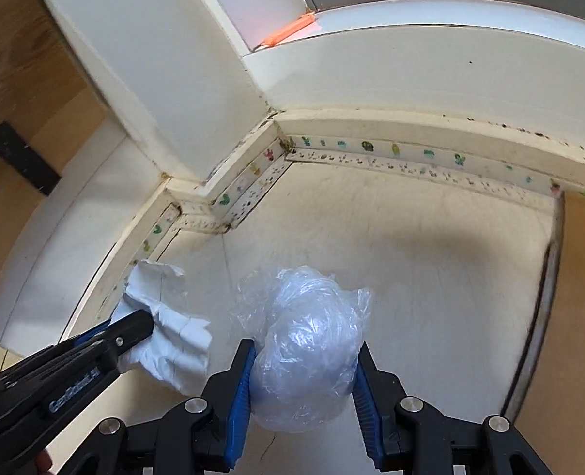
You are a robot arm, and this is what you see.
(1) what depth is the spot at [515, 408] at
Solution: 3.5 inches.
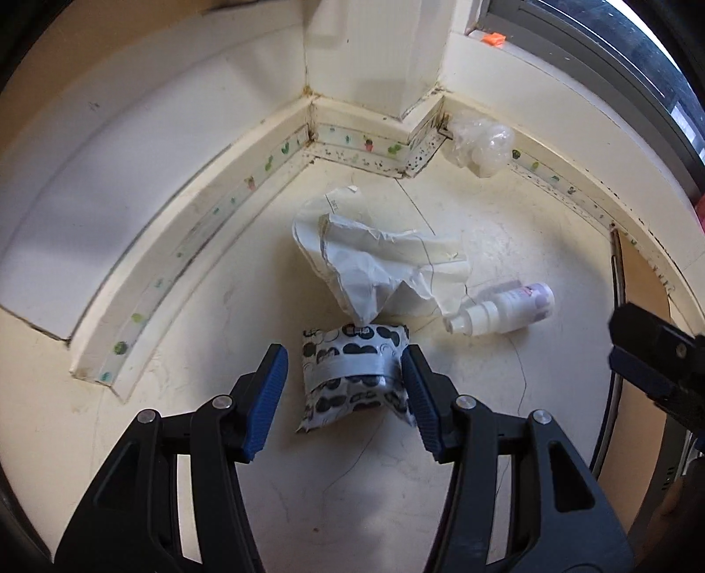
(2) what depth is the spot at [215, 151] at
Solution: 6.0 inches.
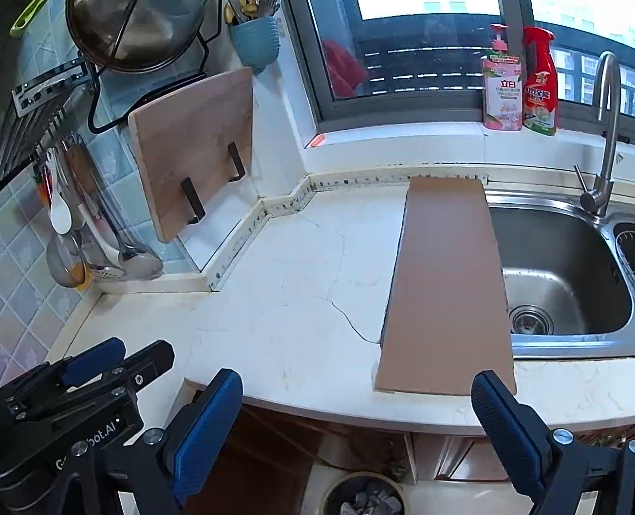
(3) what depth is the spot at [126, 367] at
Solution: 7.0 inches.
